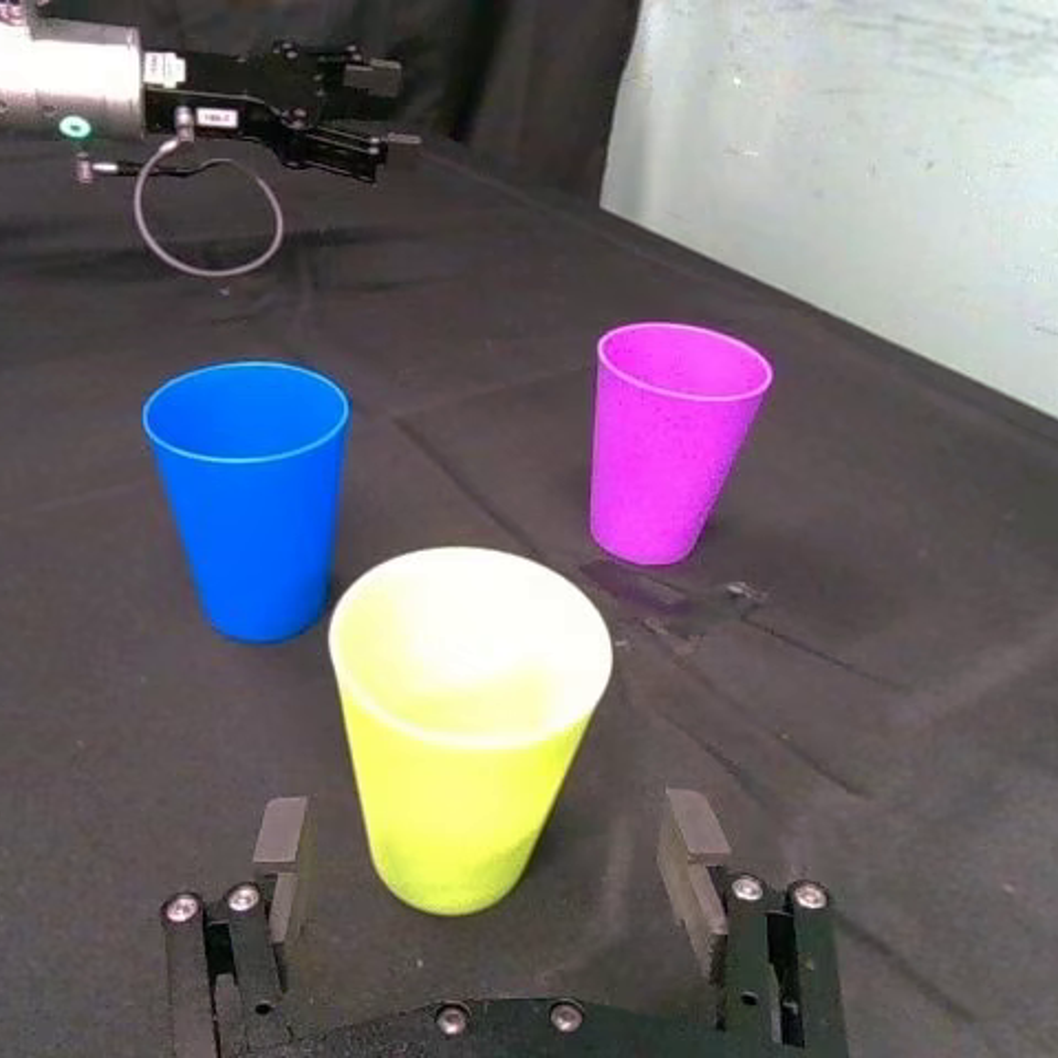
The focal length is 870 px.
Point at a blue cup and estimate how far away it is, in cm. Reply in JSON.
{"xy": [250, 439], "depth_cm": 31.0}
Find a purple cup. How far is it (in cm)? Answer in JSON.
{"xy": [684, 452], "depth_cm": 31.1}
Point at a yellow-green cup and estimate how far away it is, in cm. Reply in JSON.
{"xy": [474, 660], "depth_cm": 22.8}
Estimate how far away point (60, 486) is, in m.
0.376
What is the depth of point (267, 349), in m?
0.493
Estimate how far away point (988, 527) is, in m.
0.388
